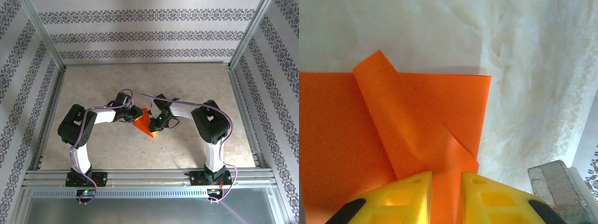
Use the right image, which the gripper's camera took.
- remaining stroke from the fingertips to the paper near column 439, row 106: 1.0cm.
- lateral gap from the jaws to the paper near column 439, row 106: Left 0.4cm.
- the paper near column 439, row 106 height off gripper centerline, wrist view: Up 3.7cm.
